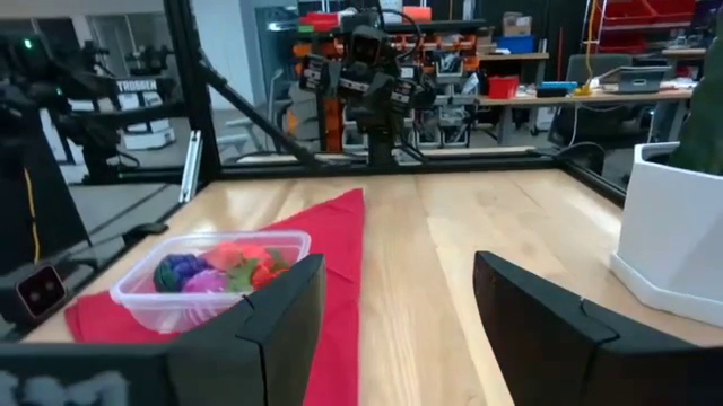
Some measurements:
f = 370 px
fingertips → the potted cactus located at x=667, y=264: 35.0 cm
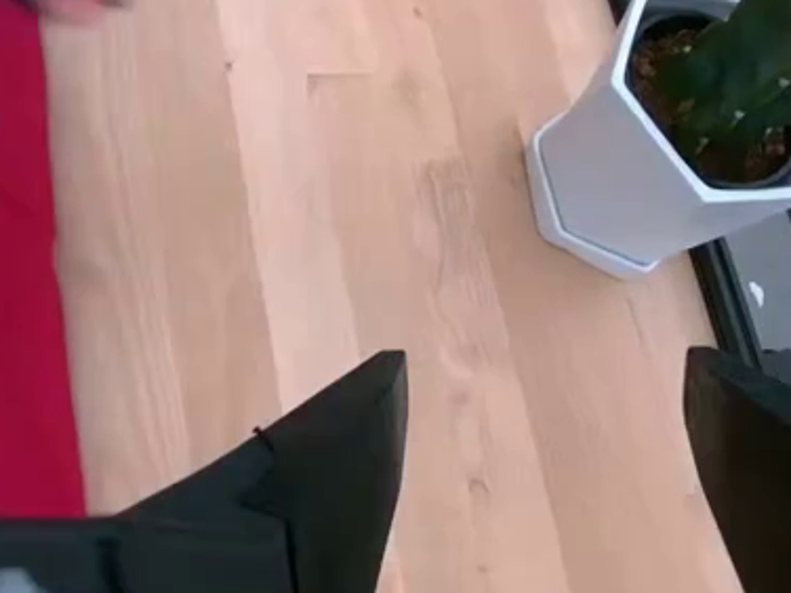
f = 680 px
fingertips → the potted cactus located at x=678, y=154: 28.1 cm
